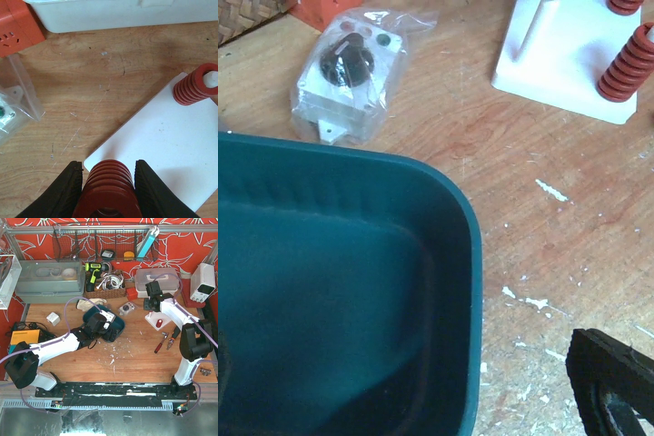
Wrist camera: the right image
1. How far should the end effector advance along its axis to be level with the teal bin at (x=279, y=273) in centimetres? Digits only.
11.9
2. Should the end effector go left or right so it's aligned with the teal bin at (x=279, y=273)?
left
